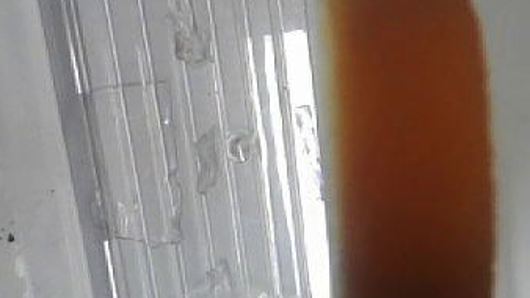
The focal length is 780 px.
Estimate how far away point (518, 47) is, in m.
0.226
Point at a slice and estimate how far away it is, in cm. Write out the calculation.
Position in the image: (410, 167)
Endpoints: (335, 269), (492, 260)
Span in the image = √((492 − 335)² + (269 − 260)²) = 157 px
True span ≈ 1.9 cm
Depth = focal length × true span / span in the image = 780 × 1.9 / 157 = 9.4 cm
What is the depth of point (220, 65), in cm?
24.3
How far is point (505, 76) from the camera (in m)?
0.229
